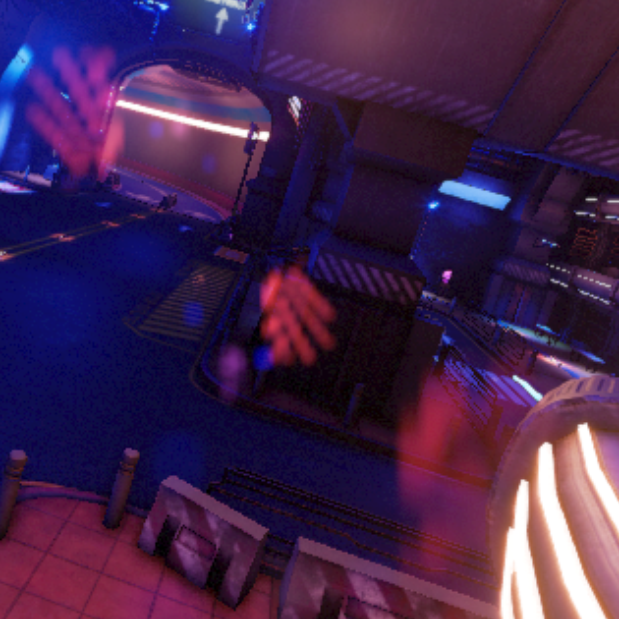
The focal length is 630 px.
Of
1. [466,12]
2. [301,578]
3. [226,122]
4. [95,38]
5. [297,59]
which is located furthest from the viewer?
[226,122]

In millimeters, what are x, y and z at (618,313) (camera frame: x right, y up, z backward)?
(15780, 212, -36877)

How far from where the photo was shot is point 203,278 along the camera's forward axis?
2707cm

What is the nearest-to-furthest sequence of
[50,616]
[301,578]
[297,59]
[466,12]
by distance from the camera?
[50,616], [301,578], [466,12], [297,59]

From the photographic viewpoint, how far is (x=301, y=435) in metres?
14.4

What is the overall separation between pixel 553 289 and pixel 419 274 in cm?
3278

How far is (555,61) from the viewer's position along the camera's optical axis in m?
13.9

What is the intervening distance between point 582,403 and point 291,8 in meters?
13.4

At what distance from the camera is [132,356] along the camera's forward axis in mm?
15252

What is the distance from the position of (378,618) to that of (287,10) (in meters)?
11.8

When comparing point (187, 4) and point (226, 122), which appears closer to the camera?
point (187, 4)

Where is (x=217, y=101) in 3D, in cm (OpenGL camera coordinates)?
(-1020, 2281, -6521)

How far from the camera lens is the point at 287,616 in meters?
8.15

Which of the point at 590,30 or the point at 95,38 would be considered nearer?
the point at 590,30

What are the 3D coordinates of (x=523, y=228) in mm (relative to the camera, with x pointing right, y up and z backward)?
(13324, 5589, -43198)

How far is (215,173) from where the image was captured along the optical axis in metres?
68.5

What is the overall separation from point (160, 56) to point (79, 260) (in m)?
27.4

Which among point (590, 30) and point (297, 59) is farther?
point (297, 59)

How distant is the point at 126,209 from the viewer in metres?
40.6

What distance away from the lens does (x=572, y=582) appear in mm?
1439

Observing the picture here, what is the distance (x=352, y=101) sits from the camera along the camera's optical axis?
15.9 m

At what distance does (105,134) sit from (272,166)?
14521 millimetres

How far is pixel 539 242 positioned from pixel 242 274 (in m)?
21.8
